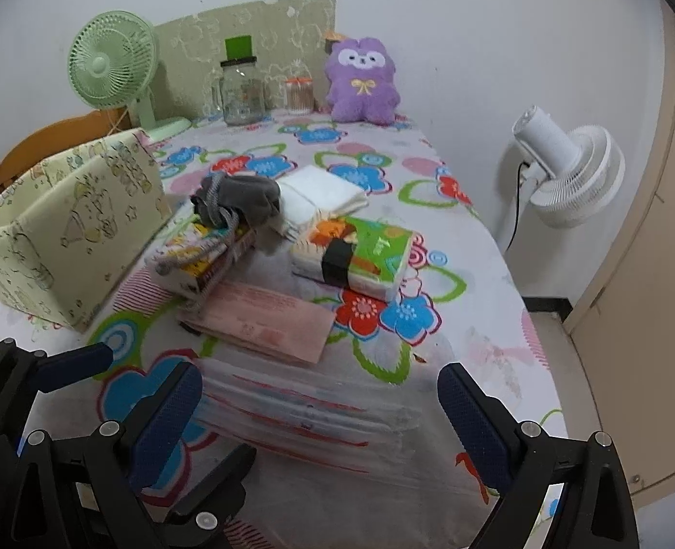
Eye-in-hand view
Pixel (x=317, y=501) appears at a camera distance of 10.1 centimetres.
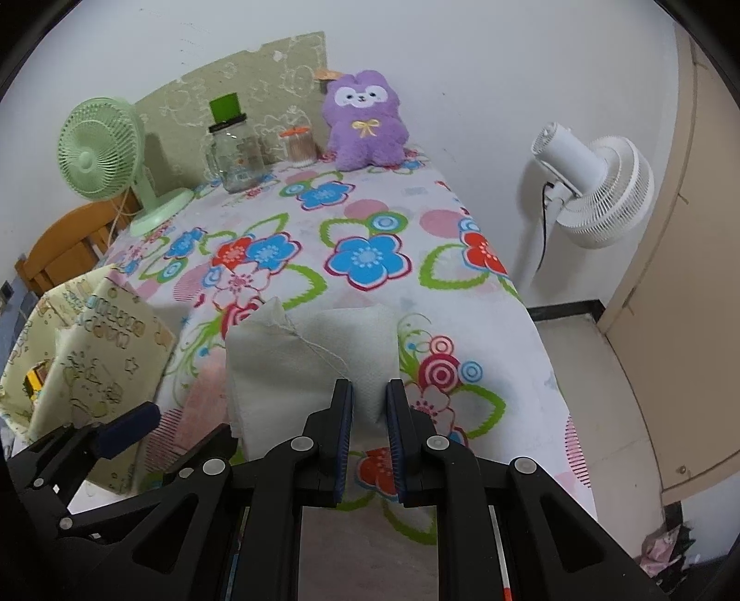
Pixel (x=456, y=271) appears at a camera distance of 24.3 centimetres.
